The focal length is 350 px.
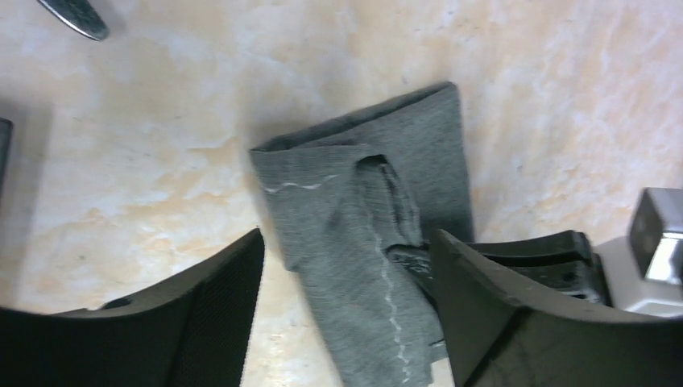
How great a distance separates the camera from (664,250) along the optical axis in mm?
175

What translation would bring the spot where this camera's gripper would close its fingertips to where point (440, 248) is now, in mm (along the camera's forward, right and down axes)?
(-18, 35, 2)

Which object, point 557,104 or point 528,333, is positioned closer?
point 528,333

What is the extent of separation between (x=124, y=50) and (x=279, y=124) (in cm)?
8.3

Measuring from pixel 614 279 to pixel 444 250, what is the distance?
148mm

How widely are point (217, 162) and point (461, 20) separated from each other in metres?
0.191

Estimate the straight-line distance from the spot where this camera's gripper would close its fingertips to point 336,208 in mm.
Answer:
75

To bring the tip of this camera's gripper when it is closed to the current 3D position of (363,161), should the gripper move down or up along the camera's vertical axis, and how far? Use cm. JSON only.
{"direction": "up", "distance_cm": 3.9}

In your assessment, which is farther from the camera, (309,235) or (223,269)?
(309,235)

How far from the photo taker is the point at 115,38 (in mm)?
161

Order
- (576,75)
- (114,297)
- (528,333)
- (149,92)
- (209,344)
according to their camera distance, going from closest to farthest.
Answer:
(528,333)
(209,344)
(149,92)
(114,297)
(576,75)

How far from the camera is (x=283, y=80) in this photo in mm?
201

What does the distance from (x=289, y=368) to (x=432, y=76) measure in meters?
0.245

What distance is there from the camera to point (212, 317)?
3.62 inches

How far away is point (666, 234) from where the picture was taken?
0.566 ft

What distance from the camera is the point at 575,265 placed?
0.203 metres

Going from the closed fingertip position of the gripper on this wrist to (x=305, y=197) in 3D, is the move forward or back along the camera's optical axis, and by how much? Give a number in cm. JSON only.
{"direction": "forward", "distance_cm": 5.8}

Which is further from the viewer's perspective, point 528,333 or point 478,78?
point 478,78

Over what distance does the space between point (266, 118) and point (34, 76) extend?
0.344 feet

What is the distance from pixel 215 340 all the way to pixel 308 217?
0.122m

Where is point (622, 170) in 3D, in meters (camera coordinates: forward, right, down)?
(0.410, 0.328, -0.027)

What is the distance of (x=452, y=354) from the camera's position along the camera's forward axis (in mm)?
117

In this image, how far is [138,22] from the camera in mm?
163

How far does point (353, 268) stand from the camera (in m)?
0.247

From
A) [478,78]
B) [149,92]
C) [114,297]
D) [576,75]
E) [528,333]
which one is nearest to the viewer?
[528,333]

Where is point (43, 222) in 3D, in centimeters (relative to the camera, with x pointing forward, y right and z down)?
(17.0, -15.0, 1.4)

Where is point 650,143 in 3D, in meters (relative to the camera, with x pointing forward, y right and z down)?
(0.420, 0.370, -0.061)
